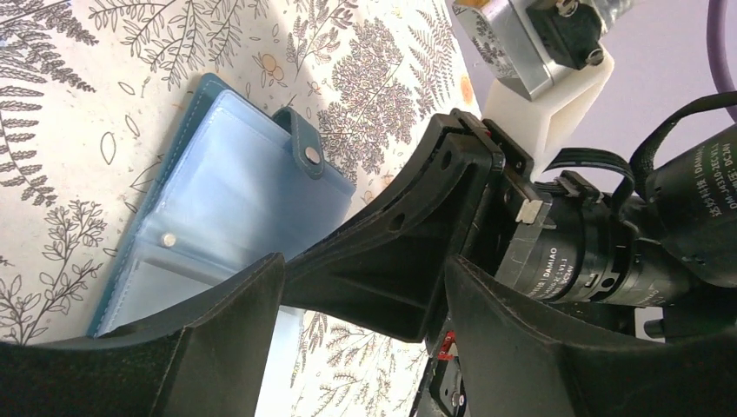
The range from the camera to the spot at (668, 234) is 5.8 in.
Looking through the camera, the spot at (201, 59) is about 7.0 in away.
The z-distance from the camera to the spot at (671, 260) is 6.6 in.
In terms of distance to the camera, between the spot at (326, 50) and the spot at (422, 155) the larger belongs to the spot at (326, 50).
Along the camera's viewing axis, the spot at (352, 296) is 7.2 in out.
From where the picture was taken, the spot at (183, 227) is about 6.4 in away.
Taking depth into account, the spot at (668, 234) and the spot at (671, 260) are 1.2 in apart.
